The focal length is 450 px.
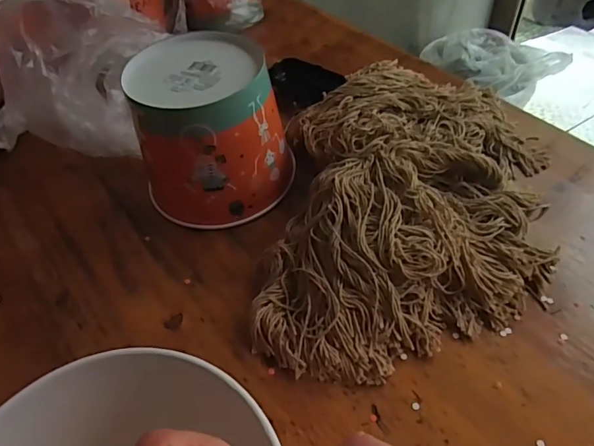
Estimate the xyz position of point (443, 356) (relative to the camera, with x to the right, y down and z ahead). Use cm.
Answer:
(11.6, 10.6, 35.4)

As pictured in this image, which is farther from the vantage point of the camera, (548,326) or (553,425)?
(548,326)

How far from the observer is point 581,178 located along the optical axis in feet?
1.504

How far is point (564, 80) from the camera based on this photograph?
1767 millimetres

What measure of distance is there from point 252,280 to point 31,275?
0.708 feet

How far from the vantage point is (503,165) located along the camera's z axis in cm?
47.3

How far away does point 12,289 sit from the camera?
0.427 meters

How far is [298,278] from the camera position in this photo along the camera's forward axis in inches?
15.15

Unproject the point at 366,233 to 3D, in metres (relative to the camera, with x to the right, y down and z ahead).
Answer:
(0.057, 0.008, 0.364)

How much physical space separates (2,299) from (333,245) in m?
0.312

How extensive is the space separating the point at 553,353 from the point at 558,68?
93.6 centimetres

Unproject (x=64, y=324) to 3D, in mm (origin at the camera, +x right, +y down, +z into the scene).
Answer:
(-205, 89, 400)

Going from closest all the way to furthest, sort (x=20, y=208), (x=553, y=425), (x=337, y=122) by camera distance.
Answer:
(x=553, y=425)
(x=337, y=122)
(x=20, y=208)

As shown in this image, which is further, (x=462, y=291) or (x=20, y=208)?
(x=20, y=208)

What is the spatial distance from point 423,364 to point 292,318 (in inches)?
4.34

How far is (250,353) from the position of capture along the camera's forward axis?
37.1cm

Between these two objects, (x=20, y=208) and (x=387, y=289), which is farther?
(x=20, y=208)

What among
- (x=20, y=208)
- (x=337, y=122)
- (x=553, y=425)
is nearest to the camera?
(x=553, y=425)

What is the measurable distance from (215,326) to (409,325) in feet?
0.537

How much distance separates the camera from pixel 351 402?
13.45 inches

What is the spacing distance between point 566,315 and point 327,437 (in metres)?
0.221

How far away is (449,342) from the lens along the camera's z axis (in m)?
0.361

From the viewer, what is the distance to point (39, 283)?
16.87 inches
